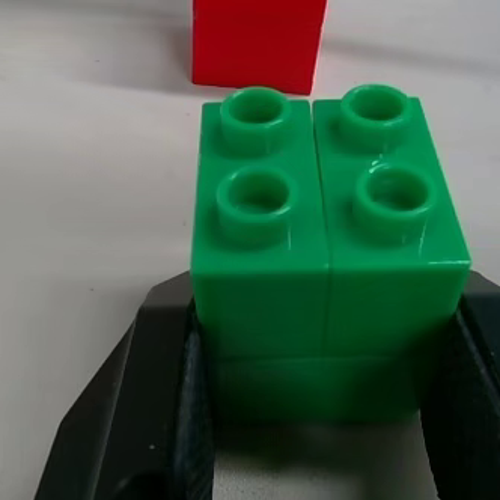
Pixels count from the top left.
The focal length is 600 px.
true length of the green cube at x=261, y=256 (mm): 39
